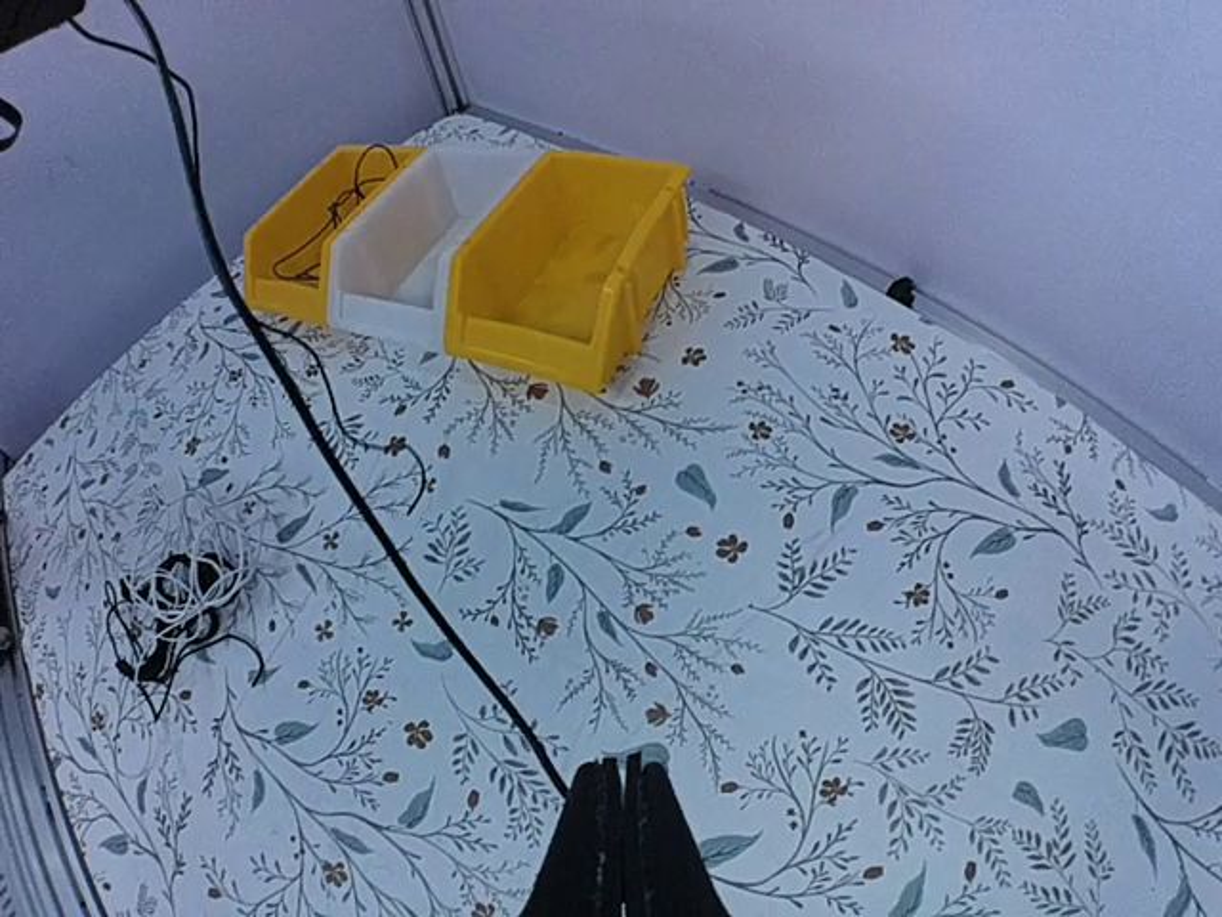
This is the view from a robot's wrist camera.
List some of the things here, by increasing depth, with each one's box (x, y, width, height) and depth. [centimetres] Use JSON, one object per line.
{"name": "white cable bundle", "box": [124, 491, 134, 178], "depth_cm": 36.6}
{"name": "small black object", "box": [886, 277, 30, 31], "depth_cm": 44.7}
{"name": "yellow plastic bin", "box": [445, 153, 244, 241], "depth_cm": 49.1}
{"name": "white plastic bin", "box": [328, 147, 214, 205], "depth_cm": 50.5}
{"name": "yellow plastic bin", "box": [244, 145, 182, 180], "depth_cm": 52.9}

